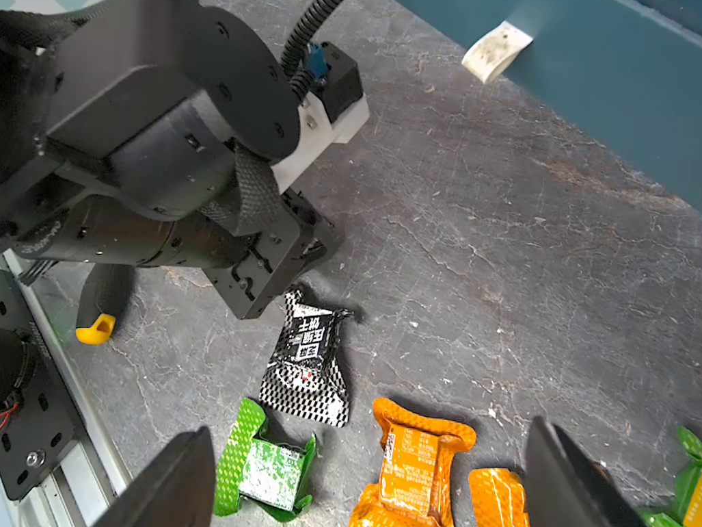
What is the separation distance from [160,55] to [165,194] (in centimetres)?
5.3

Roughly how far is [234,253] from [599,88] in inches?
7.73

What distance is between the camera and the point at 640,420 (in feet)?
0.910

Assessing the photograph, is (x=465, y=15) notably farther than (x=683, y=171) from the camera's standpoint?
Yes

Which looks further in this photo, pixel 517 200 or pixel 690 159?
pixel 517 200

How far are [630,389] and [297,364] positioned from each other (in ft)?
0.700

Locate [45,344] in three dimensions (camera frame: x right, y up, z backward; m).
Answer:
(-0.275, -0.065, -0.432)

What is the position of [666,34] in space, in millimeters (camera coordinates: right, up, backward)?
(83, 57, -114)

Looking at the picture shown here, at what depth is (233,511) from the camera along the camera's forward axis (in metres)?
0.325

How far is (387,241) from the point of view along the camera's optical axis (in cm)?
35.8

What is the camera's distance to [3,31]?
16.5 centimetres

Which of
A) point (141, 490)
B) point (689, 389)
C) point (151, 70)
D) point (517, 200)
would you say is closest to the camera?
point (141, 490)

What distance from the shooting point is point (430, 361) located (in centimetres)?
32.4

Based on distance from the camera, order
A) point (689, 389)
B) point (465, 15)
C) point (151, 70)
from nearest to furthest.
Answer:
point (151, 70) < point (465, 15) < point (689, 389)

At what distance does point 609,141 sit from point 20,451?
46.6 centimetres

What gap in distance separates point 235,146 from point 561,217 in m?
0.249

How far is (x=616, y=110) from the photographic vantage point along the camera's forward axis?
154 millimetres

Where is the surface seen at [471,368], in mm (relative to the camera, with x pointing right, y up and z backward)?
(81, -63, -314)

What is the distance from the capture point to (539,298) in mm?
313

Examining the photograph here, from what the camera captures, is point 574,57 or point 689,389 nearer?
point 574,57

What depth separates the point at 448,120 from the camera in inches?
14.61

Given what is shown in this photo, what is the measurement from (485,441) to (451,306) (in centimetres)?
8.2

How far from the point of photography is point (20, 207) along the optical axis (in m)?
0.172
